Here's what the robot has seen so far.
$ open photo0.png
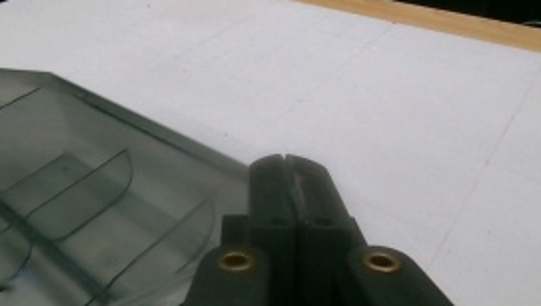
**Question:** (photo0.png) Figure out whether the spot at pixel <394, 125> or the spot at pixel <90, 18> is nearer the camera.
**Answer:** the spot at pixel <394, 125>

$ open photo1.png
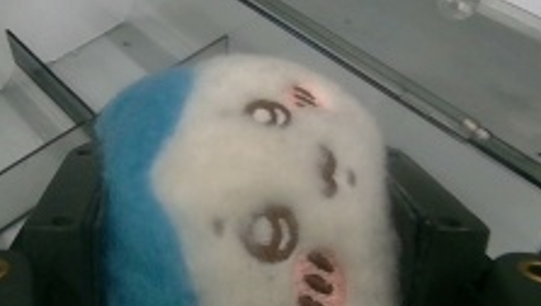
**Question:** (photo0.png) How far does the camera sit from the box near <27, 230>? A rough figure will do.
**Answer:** 8 inches

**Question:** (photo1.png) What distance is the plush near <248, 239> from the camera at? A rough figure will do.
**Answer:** 3 inches

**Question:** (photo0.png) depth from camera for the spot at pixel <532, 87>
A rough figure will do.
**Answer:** 12 inches

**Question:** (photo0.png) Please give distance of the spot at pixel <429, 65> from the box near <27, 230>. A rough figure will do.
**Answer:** 11 inches

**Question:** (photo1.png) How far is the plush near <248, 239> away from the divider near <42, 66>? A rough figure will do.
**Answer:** 5 inches

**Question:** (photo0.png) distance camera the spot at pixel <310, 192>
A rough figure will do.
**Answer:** 4 inches

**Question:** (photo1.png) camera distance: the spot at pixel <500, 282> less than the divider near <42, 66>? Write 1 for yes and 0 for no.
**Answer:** 1

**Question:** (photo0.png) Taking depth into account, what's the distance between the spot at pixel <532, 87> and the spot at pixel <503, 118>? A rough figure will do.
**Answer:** 2 inches

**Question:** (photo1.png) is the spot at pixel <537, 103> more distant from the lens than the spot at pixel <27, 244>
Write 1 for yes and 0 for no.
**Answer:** 1

